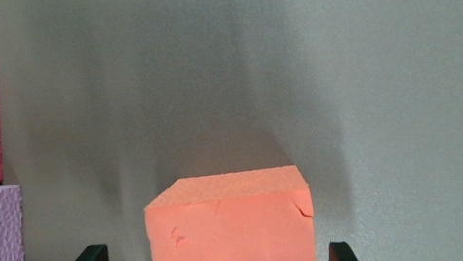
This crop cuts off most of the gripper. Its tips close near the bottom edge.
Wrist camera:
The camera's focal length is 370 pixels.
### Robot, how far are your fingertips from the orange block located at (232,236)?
~5 cm.

